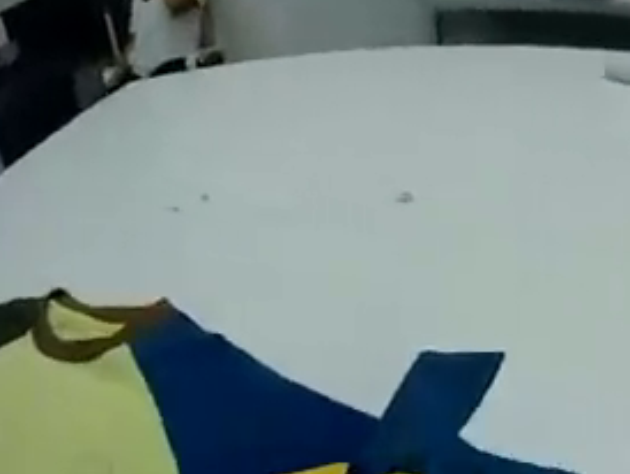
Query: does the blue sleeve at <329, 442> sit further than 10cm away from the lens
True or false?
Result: true
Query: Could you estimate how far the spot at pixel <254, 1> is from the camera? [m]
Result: roughly 2.41m
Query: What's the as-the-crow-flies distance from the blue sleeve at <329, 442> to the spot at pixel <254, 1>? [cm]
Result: roughly 261cm
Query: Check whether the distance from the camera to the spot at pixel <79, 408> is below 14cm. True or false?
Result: false
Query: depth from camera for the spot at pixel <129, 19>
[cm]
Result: roughly 224cm
